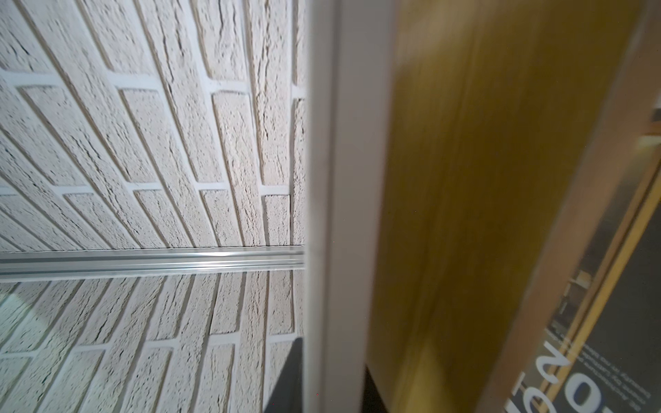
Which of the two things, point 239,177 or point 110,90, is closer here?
point 110,90

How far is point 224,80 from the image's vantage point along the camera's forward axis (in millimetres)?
263

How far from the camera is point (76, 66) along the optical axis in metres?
0.236

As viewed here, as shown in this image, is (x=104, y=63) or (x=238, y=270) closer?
(x=104, y=63)

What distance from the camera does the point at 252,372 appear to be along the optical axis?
1.145 ft

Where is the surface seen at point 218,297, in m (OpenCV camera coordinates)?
(-0.195, 0.143, 0.423)

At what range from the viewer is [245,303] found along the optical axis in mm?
420

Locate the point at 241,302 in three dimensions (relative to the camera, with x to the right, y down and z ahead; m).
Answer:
(-0.153, 0.152, 0.420)

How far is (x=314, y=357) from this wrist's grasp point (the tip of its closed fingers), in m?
0.048

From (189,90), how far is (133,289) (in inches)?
14.06

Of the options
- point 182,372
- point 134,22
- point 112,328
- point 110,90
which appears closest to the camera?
point 134,22

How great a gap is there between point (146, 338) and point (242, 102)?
372 mm

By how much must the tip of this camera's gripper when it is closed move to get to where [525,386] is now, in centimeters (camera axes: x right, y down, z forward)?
(16.9, 8.6, 9.9)

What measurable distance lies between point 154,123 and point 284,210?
21.1 cm

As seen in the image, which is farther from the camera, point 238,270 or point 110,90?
point 238,270

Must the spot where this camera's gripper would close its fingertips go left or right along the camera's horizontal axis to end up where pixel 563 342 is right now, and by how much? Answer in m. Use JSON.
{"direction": "right", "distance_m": 0.171}

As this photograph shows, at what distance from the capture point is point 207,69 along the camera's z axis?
9.95 inches

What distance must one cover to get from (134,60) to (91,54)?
3.8cm

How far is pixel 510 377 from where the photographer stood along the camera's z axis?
7.3 centimetres

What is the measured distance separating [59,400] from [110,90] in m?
0.385

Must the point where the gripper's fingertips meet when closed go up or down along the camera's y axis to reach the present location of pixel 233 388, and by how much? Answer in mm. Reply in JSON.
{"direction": "down", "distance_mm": 187}

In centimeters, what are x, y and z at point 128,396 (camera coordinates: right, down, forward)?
(-27.2, 23.7, 31.8)

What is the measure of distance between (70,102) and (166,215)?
176 millimetres

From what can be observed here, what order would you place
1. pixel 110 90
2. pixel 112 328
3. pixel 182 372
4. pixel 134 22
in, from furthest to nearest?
pixel 112 328
pixel 182 372
pixel 110 90
pixel 134 22

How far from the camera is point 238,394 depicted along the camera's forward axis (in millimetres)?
330

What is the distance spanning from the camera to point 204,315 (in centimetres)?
39.8

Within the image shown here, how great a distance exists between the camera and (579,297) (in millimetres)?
156
